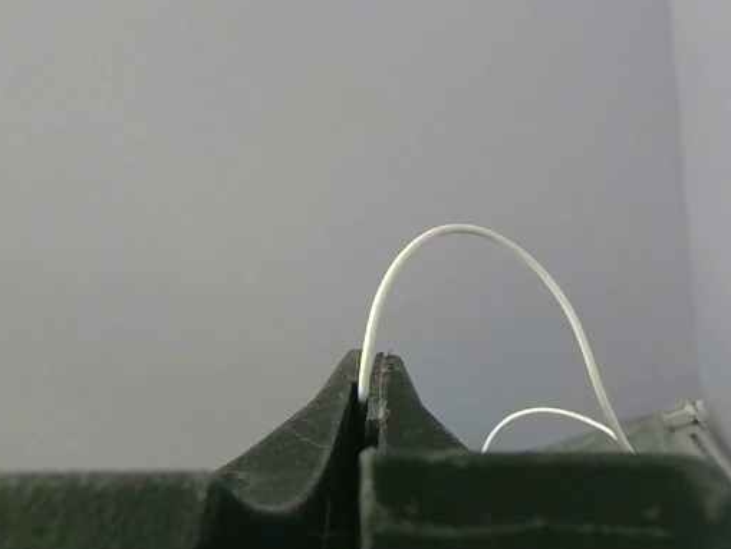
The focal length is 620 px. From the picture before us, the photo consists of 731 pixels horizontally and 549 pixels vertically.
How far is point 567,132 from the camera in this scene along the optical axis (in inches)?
24.58

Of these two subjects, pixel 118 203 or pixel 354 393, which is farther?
pixel 118 203

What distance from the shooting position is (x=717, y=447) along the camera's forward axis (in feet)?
2.448

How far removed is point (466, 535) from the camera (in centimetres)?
3.0

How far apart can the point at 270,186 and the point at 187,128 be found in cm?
9.5

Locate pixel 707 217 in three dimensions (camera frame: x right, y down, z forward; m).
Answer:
(0.354, -0.059, 0.627)

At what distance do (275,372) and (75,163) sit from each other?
312mm

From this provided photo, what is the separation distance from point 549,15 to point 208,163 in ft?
1.156

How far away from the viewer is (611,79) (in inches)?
23.65

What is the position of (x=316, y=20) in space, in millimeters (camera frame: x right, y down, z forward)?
(-43, -227, 567)

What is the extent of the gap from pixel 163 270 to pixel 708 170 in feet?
1.861

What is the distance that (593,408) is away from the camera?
0.806 metres

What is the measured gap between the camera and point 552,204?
662 mm

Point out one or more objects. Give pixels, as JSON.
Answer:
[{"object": "white cable", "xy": [466, 229]}]

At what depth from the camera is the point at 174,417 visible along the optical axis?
77.5 cm

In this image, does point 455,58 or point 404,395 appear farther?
point 455,58

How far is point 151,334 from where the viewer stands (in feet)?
2.351

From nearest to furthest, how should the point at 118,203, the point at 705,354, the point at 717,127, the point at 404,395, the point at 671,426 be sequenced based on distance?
the point at 404,395
the point at 717,127
the point at 118,203
the point at 705,354
the point at 671,426
